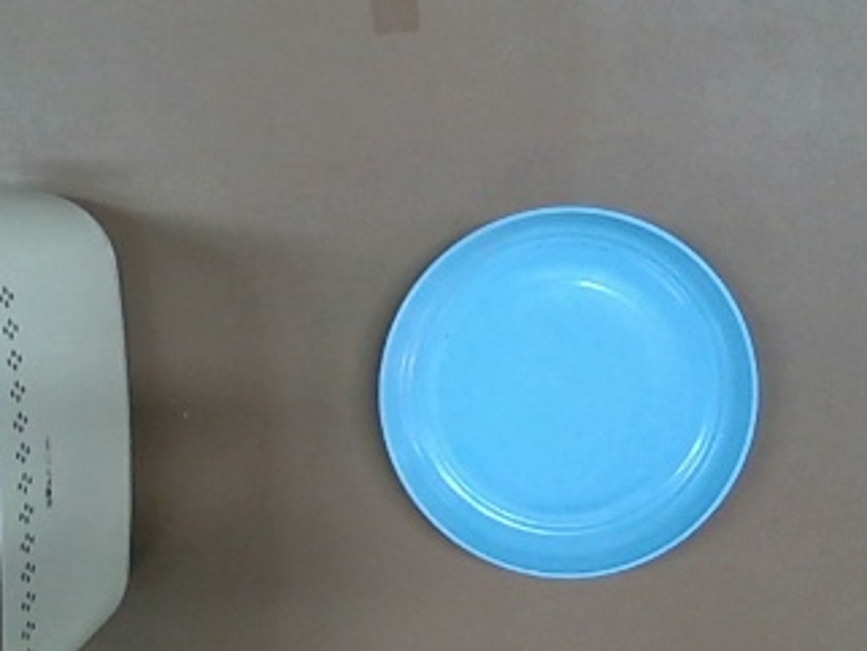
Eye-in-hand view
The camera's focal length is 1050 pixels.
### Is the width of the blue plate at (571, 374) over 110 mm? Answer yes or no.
Yes

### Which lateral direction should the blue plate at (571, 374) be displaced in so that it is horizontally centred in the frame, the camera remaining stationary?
Left

